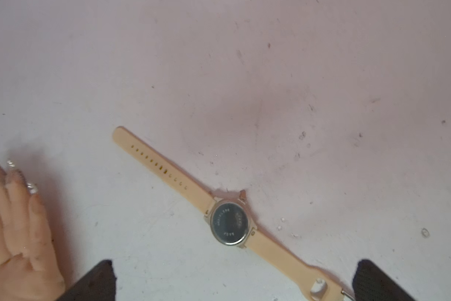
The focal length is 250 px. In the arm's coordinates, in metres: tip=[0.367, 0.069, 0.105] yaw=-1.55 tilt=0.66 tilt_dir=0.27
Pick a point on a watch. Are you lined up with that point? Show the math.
Watch: at (229, 223)
Going straight down, the gripper lands at: (266, 227)
Offset right in the picture: about -0.027 m
Offset up in the picture: about 0.003 m
Picture right, in the arm's axes = (cos(yaw), sin(yaw)) = (cos(-1.55), sin(-1.55)) = (0.021, -1.000)
Picture up, in the arm's axes = (-sin(yaw), cos(yaw)) = (1.000, 0.021)
Move = offset right * picture right + offset up * picture up = -0.027 * (0.021, -1.000) + 0.003 * (1.000, 0.021) = (0.002, 0.027) m
Goal = tip + move = (0.367, 0.069) + (0.002, 0.027) = (0.369, 0.096) m
Length of the move = sqrt(0.002^2 + 0.027^2) = 0.027 m
Lined up (within 0.02 m)? 0.027 >= 0.02, so no
